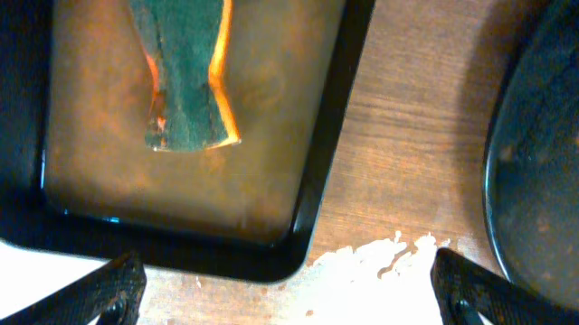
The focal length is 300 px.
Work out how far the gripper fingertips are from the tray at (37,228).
0.177 m
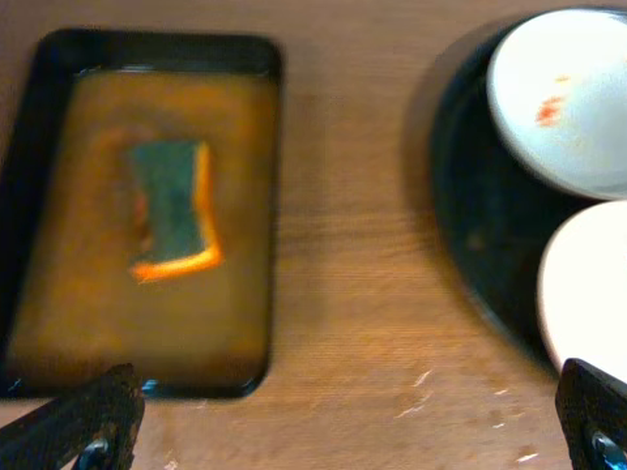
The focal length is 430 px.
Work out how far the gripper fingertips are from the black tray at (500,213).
0.274 m
